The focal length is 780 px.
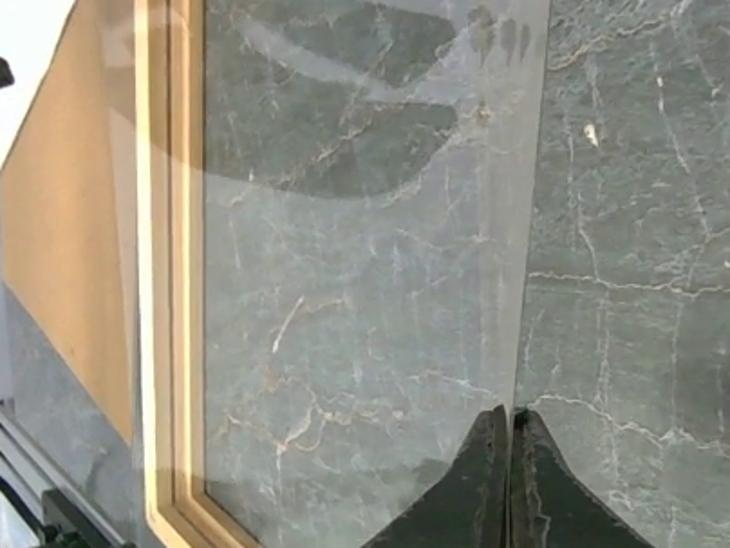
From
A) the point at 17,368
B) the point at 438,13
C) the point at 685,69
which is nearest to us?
the point at 685,69

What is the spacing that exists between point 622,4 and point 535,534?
0.404 feet

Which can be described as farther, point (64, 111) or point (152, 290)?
point (64, 111)

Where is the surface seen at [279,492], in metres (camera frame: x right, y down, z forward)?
(-0.032, 0.086, 0.312)

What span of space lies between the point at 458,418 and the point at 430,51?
101 mm

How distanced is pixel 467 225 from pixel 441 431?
6.0cm

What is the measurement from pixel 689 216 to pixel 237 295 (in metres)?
0.215

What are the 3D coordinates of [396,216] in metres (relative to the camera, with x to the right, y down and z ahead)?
(0.010, -0.017, 0.235)

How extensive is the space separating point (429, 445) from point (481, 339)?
4.2 cm

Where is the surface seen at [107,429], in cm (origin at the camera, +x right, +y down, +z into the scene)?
(-15.0, 9.4, 49.7)

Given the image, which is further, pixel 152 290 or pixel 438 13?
pixel 152 290

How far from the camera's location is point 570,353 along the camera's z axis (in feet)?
0.590

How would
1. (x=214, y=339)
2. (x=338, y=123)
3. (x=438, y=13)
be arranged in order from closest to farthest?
(x=438, y=13) < (x=338, y=123) < (x=214, y=339)

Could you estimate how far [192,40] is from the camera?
0.344 meters

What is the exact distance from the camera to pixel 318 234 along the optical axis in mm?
275

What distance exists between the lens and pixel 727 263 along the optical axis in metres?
0.143

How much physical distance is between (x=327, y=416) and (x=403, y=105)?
11.1cm

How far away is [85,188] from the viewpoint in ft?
1.588

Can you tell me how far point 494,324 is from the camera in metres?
0.201

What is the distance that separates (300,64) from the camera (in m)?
0.277

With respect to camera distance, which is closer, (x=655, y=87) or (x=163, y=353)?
(x=655, y=87)

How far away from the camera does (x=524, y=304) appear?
0.192 m

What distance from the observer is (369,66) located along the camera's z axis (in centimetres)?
24.3
